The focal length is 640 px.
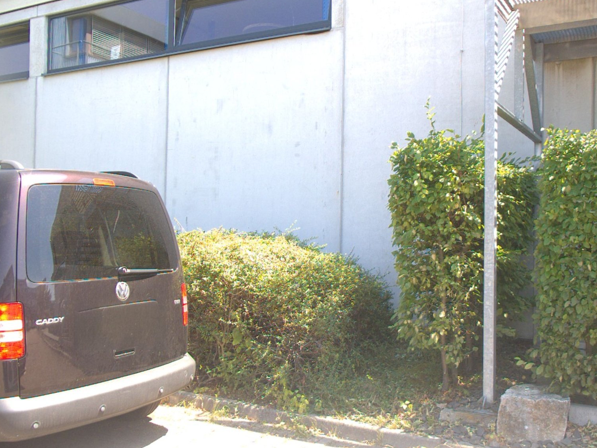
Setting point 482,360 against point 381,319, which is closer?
point 482,360

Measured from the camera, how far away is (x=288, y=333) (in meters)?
5.38

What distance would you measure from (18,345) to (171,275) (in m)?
1.22

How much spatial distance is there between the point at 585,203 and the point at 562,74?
279cm

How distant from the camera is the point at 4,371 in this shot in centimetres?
358

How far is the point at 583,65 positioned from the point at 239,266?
4030 mm

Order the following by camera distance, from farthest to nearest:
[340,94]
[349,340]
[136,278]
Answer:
[340,94]
[349,340]
[136,278]

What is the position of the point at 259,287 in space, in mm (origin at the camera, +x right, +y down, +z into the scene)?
(-330, 508, 5387)

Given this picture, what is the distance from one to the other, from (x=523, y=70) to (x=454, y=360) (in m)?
2.54

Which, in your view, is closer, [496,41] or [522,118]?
[496,41]

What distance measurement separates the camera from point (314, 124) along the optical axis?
803 centimetres

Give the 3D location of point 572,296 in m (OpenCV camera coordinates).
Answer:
(1.91, 0.48, 4.36)

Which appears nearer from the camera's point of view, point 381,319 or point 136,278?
point 136,278

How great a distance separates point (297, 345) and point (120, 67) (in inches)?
243

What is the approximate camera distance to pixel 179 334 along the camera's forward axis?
16.0 ft

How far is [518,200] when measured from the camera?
213 inches

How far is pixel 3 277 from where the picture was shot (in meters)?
3.63

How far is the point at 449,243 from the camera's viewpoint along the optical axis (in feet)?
16.2

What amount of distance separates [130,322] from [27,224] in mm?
880

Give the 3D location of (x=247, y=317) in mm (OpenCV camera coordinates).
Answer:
(-452, 783, 5660)

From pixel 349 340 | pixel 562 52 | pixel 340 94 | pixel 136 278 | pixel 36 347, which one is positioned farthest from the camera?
pixel 340 94

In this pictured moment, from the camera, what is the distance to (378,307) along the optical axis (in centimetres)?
641

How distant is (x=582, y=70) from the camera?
255 inches
